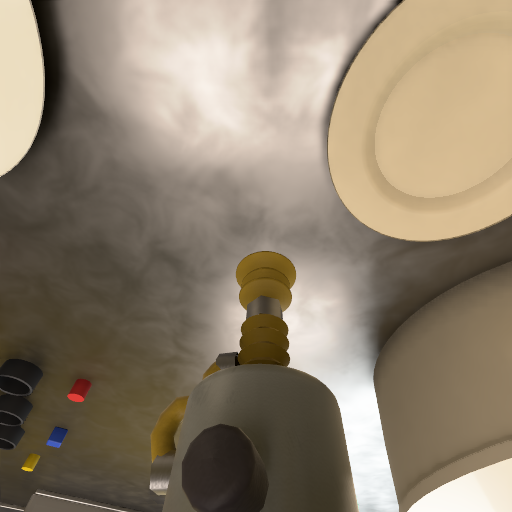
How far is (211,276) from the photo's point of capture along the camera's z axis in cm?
38.2

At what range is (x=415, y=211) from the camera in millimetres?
300

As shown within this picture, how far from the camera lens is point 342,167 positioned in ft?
0.90

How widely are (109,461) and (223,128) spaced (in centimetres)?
87.6

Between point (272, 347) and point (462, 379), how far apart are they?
1.028ft

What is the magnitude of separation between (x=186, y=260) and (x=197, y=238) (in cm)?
3.7

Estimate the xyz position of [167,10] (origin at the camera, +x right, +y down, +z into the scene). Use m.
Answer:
(-0.067, -0.185, 0.227)

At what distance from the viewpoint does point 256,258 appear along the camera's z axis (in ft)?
0.38

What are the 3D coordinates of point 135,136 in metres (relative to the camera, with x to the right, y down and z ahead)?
(-0.113, -0.112, 0.283)

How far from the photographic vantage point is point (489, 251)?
0.34m

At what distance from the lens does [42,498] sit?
90.9 cm

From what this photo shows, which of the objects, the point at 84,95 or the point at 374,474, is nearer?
the point at 84,95

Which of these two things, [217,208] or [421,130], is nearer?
[421,130]

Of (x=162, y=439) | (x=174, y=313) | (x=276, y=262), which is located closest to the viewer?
(x=162, y=439)

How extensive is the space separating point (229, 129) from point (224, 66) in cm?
4.9

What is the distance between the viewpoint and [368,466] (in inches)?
27.97

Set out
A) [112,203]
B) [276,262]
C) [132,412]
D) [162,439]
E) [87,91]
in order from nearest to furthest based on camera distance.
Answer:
[162,439] → [276,262] → [87,91] → [112,203] → [132,412]

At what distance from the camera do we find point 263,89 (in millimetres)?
255

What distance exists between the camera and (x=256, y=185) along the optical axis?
1.007 ft

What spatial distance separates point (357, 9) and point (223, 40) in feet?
0.34

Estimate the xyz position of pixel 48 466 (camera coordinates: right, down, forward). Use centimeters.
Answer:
(-55.6, 56.4, 80.7)

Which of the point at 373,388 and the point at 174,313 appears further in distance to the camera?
the point at 373,388

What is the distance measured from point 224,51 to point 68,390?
0.62 meters
